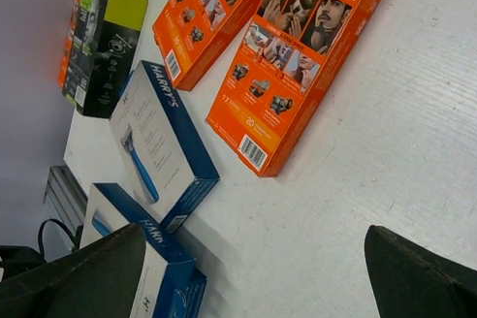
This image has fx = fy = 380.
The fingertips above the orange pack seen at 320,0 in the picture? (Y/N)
N
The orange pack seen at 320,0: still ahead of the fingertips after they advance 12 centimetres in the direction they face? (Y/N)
Y
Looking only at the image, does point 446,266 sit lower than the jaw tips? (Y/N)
Y
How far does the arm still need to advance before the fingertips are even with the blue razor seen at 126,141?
27 centimetres
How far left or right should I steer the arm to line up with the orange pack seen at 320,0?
right: 5 centimetres
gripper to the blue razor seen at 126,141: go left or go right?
left
